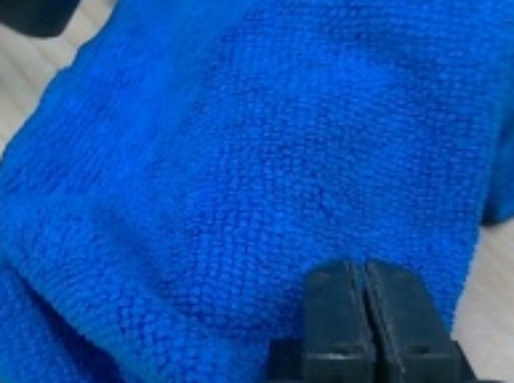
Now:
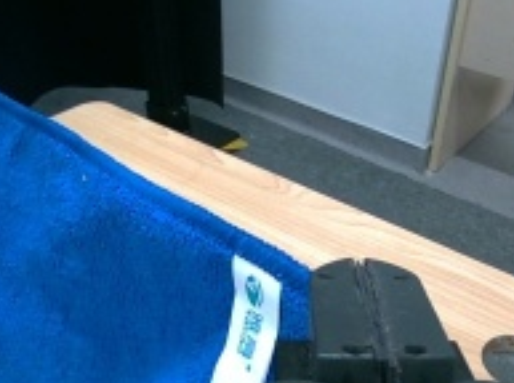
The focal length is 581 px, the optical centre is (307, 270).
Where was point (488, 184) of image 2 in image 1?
out of view
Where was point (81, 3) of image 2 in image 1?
out of view
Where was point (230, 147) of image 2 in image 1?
out of view
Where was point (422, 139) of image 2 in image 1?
out of view
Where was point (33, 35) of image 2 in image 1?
out of view
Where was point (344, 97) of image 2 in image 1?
out of view
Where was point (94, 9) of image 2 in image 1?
out of view
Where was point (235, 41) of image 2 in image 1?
out of view
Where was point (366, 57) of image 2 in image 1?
out of view
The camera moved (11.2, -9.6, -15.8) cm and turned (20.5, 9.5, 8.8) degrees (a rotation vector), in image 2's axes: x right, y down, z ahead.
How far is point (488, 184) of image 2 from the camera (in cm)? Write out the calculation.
In image 1: out of view, so can't triangulate
Depth ≈ 163.1 cm
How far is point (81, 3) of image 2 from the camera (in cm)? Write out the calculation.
In image 1: out of view, so can't triangulate
Depth ≈ 160.5 cm
